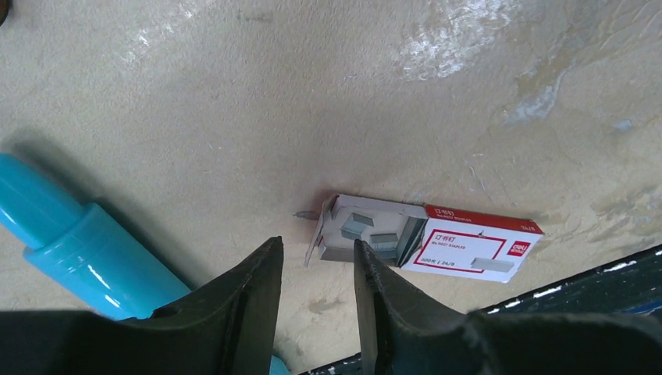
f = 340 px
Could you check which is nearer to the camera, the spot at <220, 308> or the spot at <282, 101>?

The spot at <220, 308>

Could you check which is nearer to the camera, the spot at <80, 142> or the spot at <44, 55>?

The spot at <44, 55>

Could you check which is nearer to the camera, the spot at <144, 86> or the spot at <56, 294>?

The spot at <144, 86>

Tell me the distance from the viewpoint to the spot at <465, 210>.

17 cm

